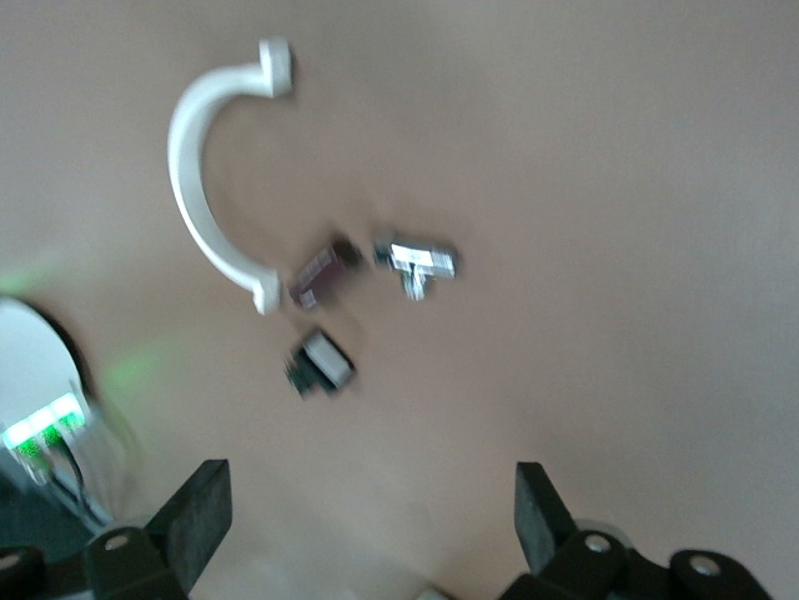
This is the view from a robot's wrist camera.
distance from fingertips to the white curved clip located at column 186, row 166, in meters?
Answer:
0.324 m
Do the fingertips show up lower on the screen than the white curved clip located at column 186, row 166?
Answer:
yes
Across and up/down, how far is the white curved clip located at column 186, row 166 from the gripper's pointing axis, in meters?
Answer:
left 0.163 m, up 0.153 m
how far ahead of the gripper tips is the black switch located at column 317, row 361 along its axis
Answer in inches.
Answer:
9.4 in
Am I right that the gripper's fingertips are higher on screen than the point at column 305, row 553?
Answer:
yes
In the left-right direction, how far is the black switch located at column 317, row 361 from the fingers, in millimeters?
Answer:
left 61 mm
